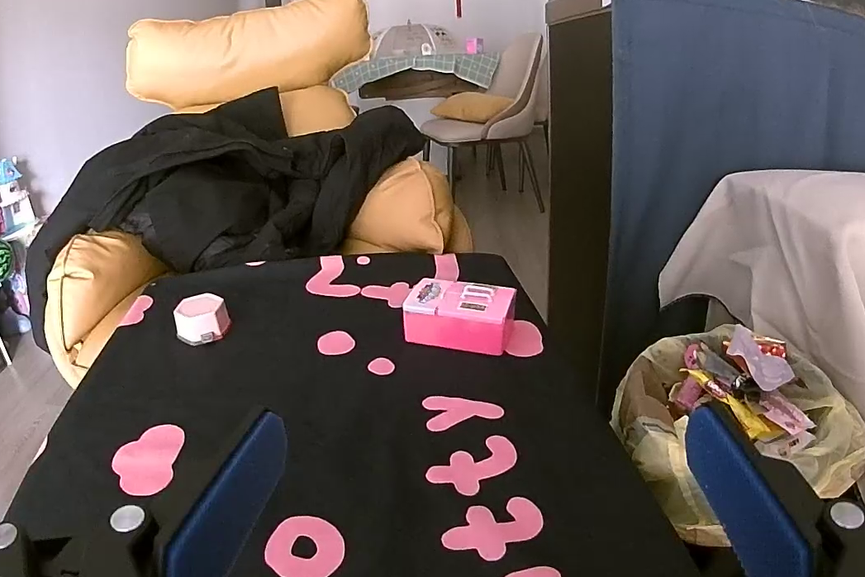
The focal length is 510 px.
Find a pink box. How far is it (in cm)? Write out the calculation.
Location: (460, 314)
Opposite edges: (402, 308), (511, 322)
Apparent size = √((511 - 402)² + (322 - 308)²) = 110 px
True size ≈ 11.4 cm
Depth = focal length × true size / apparent size = 510 × 11.4 / 110 = 52.9 cm
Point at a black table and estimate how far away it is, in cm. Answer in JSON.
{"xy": [357, 409], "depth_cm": 43.5}
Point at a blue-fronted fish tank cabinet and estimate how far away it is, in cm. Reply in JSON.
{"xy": [764, 85], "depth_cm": 60.3}
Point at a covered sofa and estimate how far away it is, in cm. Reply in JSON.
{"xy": [861, 244], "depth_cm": 42.0}
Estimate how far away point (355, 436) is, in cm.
40.3
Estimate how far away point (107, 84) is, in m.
2.17
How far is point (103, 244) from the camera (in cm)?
66.8
